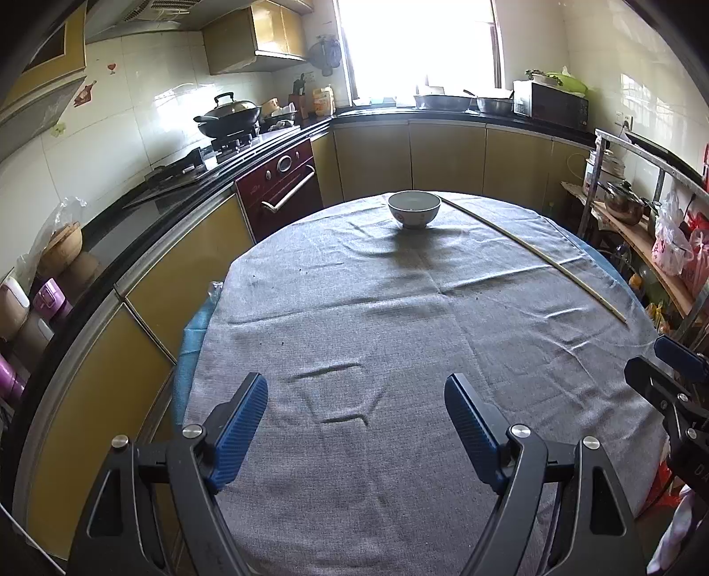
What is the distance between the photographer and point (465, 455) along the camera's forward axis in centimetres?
23.5

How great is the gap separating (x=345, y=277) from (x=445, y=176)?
1240mm

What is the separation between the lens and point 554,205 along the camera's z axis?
4.088 ft

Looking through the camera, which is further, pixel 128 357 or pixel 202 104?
pixel 202 104

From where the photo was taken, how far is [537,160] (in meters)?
1.119

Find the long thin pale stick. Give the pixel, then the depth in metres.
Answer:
(543, 254), 0.446 metres

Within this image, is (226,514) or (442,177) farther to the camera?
(442,177)

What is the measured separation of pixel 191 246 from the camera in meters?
0.520

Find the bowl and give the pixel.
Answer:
[415, 208]

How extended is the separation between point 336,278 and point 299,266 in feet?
0.300

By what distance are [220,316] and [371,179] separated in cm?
133.6

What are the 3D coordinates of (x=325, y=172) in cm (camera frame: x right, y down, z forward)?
(-14.8, -68.5, 129.6)

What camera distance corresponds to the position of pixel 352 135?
52.00 inches

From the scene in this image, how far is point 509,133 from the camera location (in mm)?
1081

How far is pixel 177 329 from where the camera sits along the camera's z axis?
0.495m

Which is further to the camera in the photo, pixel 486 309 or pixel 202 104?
pixel 202 104

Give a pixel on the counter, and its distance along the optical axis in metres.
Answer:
(195, 220), 0.520 metres

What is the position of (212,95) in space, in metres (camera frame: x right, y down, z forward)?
(-0.780, -1.149, 1.015)

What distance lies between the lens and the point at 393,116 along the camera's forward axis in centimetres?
120.4

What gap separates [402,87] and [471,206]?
163.1 centimetres
